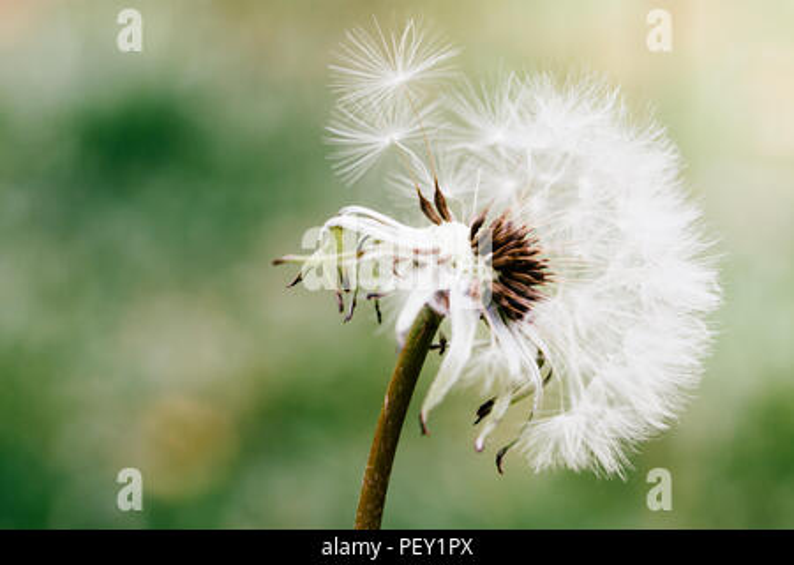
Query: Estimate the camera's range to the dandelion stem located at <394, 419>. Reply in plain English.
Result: Along the camera's viewing axis, the dandelion stem located at <394, 419> is 14.0 cm out.
